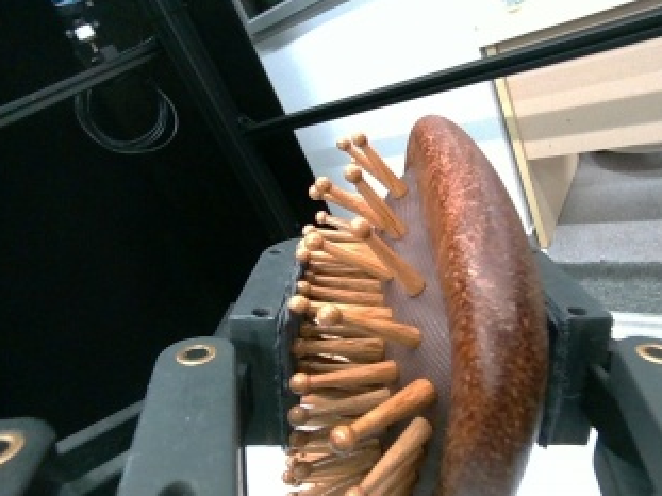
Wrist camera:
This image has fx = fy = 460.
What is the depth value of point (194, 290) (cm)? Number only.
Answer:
153.5
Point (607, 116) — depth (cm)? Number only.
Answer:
114.3
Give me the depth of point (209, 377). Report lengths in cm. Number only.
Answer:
6.8
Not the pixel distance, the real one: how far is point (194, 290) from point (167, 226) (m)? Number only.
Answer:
0.229
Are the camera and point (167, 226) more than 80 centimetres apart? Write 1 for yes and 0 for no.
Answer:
1
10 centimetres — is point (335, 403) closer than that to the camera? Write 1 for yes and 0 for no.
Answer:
1
